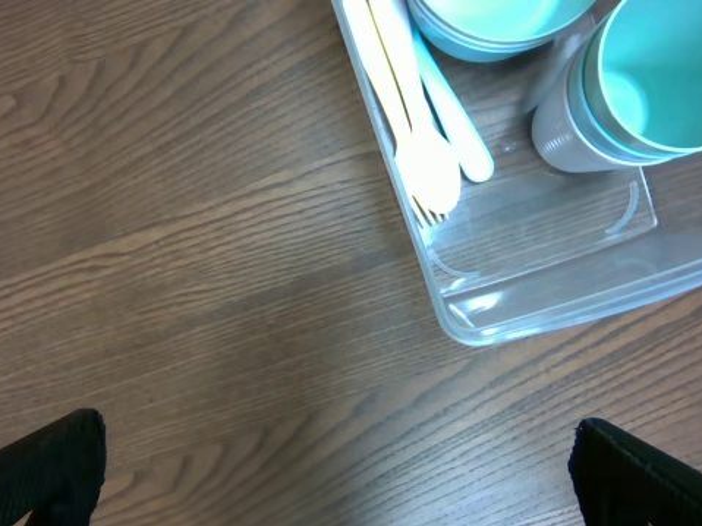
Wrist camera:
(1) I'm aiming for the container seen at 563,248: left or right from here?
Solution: Right.
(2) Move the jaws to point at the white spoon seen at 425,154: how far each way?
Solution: Right by 2.1 in, up by 0.0 in.
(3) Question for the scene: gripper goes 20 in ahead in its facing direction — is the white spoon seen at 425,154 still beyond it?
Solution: No.
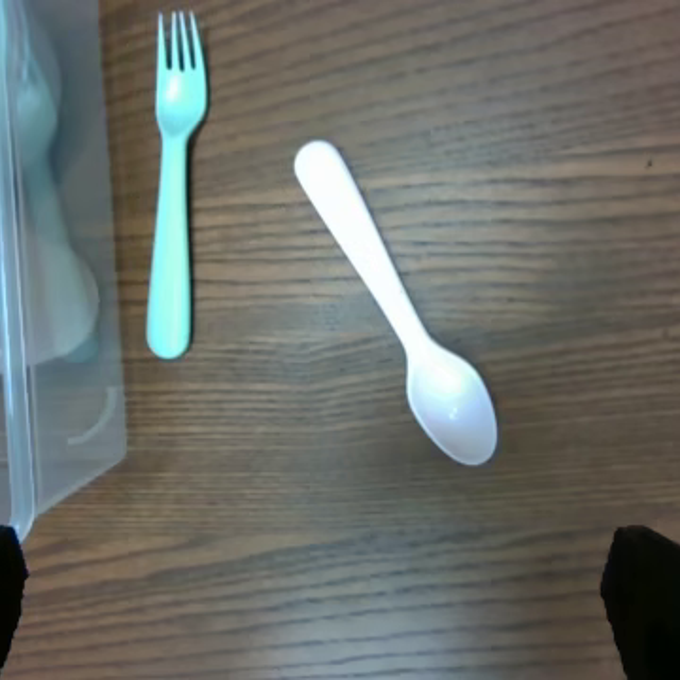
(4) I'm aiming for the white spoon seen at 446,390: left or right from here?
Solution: Right.
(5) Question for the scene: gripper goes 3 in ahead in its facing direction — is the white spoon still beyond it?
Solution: Yes.
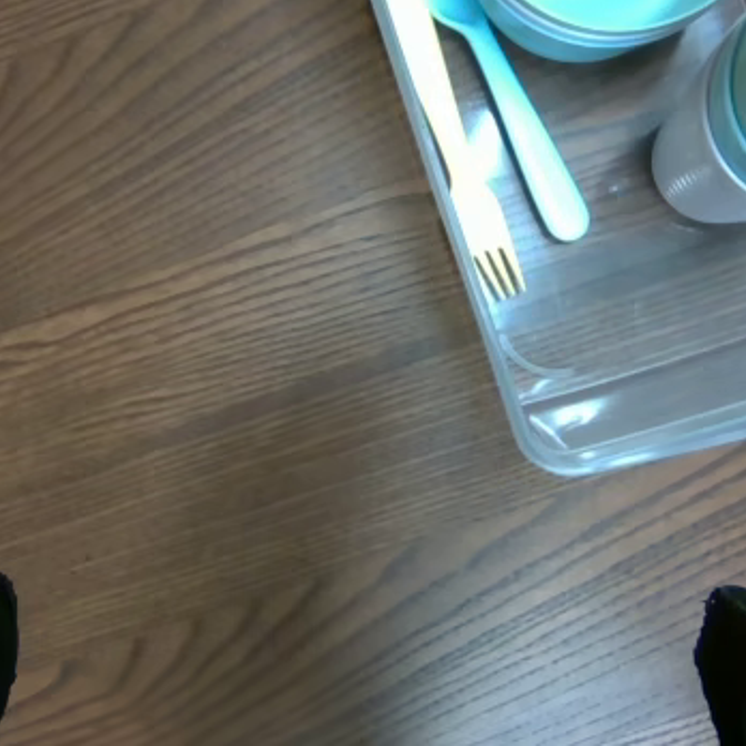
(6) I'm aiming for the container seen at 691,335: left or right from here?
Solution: Right.
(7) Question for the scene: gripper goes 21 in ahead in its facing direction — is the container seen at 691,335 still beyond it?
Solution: No.
